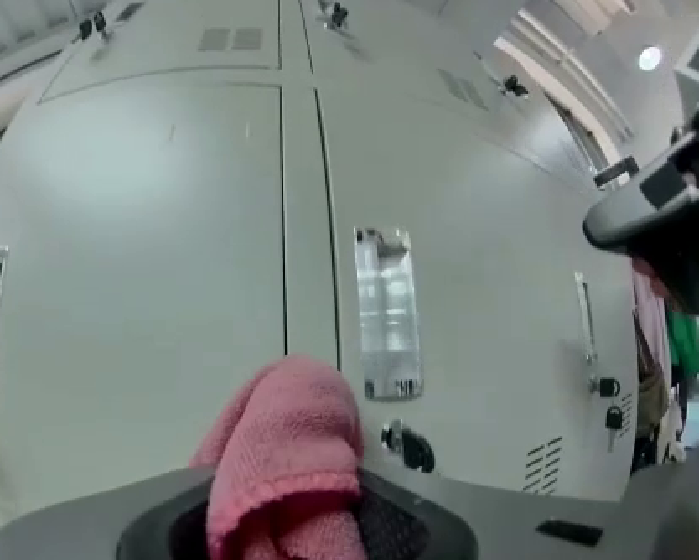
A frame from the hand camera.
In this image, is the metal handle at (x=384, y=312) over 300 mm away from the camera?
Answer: Nope
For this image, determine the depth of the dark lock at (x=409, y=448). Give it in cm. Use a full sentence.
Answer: The distance from the camera to the dark lock at (x=409, y=448) is 13.3 cm.
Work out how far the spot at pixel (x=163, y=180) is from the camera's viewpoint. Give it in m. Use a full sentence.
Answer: The spot at pixel (x=163, y=180) lies at roughly 0.136 m from the camera.
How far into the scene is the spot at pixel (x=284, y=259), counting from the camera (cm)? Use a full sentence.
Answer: The spot at pixel (x=284, y=259) lies at roughly 14.7 cm from the camera.
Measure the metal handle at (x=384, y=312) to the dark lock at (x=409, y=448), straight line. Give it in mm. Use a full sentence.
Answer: Between the metal handle at (x=384, y=312) and the dark lock at (x=409, y=448), the distance is 85 mm.
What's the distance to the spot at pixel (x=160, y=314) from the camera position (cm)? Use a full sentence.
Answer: In camera coordinates, the spot at pixel (x=160, y=314) has a depth of 11.1 cm.
